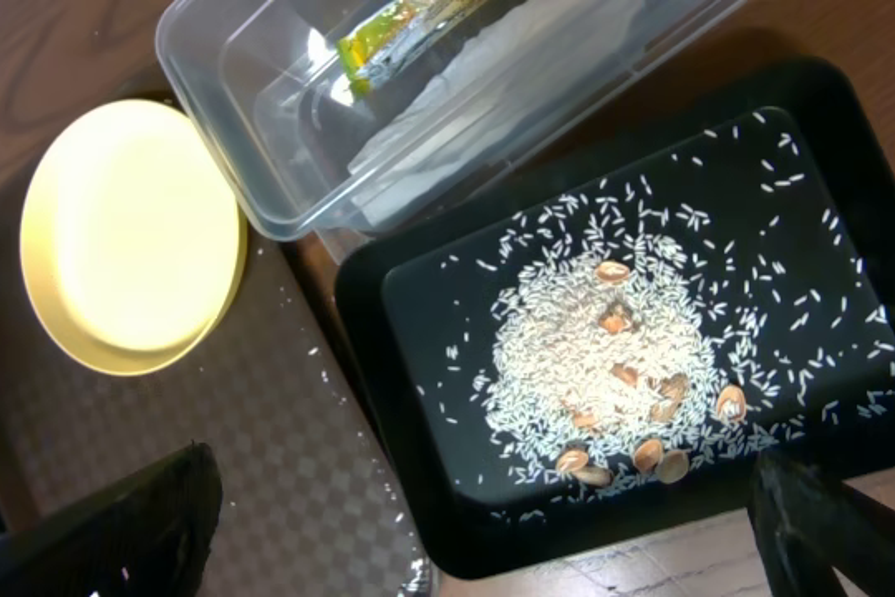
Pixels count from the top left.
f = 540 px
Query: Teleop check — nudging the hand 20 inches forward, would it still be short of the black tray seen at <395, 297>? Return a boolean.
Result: false
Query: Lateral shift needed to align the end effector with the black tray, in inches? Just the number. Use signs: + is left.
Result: +2.0
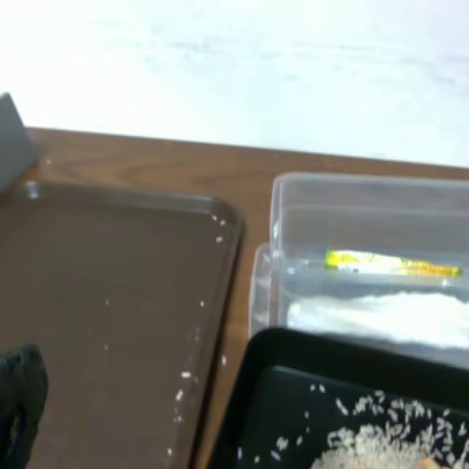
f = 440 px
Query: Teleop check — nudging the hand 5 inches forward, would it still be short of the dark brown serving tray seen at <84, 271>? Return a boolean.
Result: true
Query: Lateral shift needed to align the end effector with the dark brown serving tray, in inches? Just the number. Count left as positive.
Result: +6.9
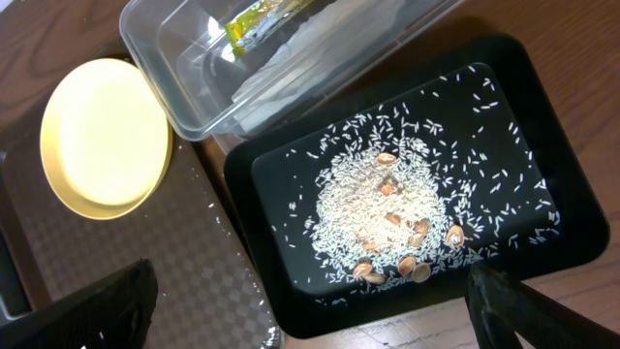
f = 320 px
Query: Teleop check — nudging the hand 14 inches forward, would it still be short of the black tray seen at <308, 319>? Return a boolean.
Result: false
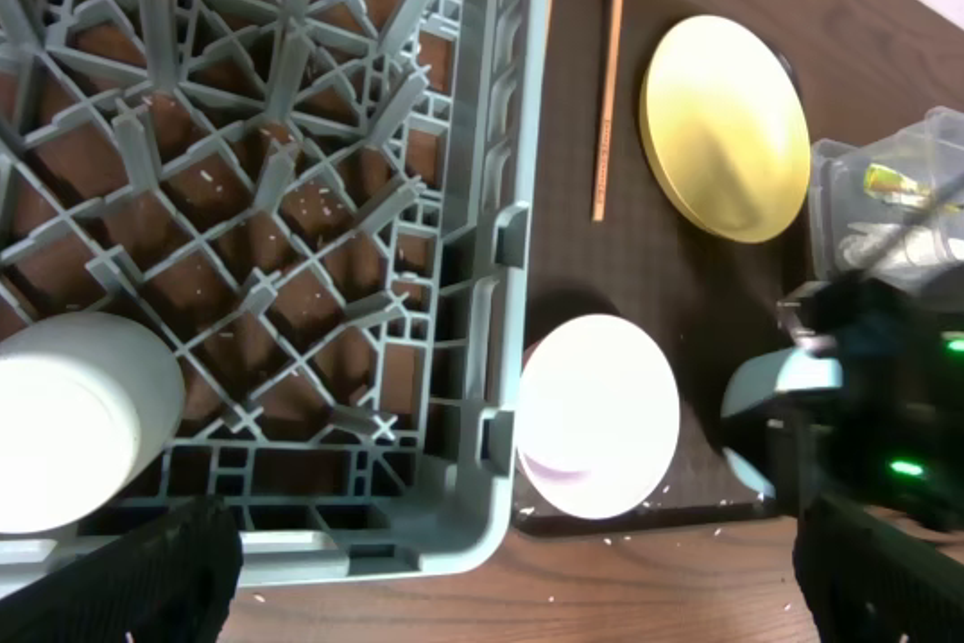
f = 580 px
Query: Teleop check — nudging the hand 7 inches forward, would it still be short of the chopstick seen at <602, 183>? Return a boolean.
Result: true
